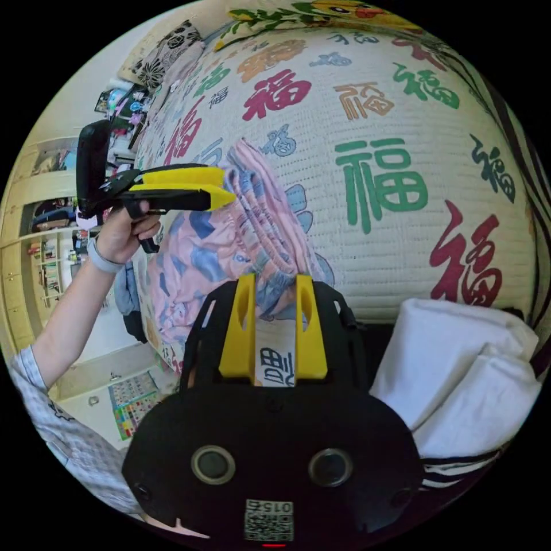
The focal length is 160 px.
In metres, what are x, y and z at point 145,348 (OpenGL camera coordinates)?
(-2.179, -1.114, -2.019)

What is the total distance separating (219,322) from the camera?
3.19 inches

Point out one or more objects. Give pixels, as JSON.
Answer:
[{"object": "pink heart pants", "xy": [201, 258]}, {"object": "folded white cloth", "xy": [459, 367]}, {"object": "gathered waistband", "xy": [270, 229]}, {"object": "printed mat", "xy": [378, 115]}]

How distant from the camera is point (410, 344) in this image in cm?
6.6

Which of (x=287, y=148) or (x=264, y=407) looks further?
(x=287, y=148)

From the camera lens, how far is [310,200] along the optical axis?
0.147m

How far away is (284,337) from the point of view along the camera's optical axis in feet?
0.622

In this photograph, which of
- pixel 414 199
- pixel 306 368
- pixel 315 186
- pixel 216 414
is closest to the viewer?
pixel 216 414

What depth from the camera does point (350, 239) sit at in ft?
0.444

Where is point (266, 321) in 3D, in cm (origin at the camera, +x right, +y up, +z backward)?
(-1.4, -5.1, -19.9)

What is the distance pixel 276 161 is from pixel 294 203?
58mm

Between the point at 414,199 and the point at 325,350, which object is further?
the point at 414,199

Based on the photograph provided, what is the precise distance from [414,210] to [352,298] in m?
0.100

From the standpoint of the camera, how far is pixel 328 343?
0.071 meters

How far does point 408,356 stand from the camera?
0.065 metres

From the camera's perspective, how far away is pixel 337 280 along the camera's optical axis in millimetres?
148

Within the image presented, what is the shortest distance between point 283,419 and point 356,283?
0.128 metres

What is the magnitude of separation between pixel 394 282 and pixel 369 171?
10.3cm
